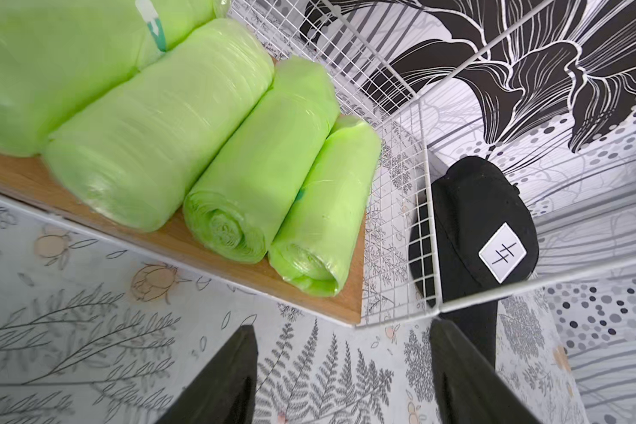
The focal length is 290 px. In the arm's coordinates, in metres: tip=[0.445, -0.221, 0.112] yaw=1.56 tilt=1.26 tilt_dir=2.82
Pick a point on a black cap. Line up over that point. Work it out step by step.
Black cap: pixel (481, 213)
Going straight down, the gripper lands at: (212, 363)
Offset right in the picture ~ 0.245 m
Offset up in the picture ~ 0.151 m
Picture right, in the arm's axes = (cos(yaw), sin(yaw)) = (cos(1.56), sin(1.56)) = (0.011, 1.000)
Picture up, in the arm's axes = (-sin(yaw), cos(yaw)) = (-1.000, 0.011)
Move = offset right * picture right + offset up * picture up = 0.245 * (0.011, 1.000) + 0.151 * (-1.000, 0.011) = (-0.148, 0.247) m
New position = tip + move = (0.445, -0.221) + (-0.148, 0.247) = (0.297, 0.026) m
Distance to move = sqrt((-0.148)**2 + 0.247**2) = 0.288 m
Lined up already (within 0.02 m)? 0.288 >= 0.02, so no
